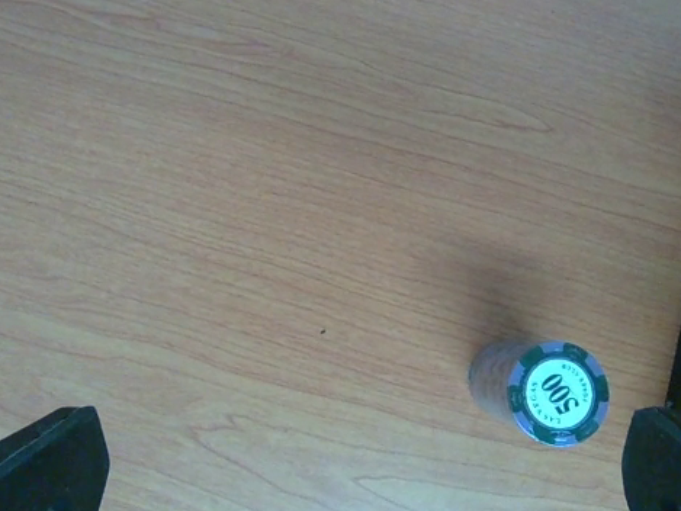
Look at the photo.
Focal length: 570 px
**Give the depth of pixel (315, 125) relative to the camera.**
From the viewpoint of this photo, pixel (315, 125) is 12.0 inches away.

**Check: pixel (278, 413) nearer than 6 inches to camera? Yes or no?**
No.

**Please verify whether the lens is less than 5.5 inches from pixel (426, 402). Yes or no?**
No.

